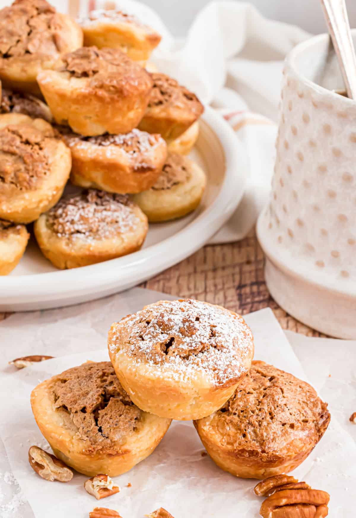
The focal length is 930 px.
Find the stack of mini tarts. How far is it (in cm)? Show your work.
Location: (180, 388)
Endpoints: (33, 392), (327, 406)
Span in the image = sqrt((327 - 33)^2 + (406 - 392)^2) = 294 px
True span: about 9.9 cm
Depth = focal length * true span / span in the image = 930 * 9.9 / 294 = 31.3 cm
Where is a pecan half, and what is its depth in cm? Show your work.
Location: (48, 465)
Endpoints: (28, 452), (71, 479)
Span in the image = sqrt((71 - 28)^2 + (479 - 452)^2) = 51 px
True span: about 1.7 cm
Depth = focal length * true span / span in the image = 930 * 1.7 / 51 = 31.0 cm
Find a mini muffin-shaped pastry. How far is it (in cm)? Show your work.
Location: (181, 356)
Endpoints: (111, 359), (252, 354)
Span in the image = sqrt((252 - 111)^2 + (359 - 354)^2) = 141 px
True span: about 4.7 cm
Depth = focal length * true span / span in the image = 930 * 4.7 / 141 = 31.0 cm
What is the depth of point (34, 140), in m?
0.393
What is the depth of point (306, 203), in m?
0.367
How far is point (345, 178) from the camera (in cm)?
34.9
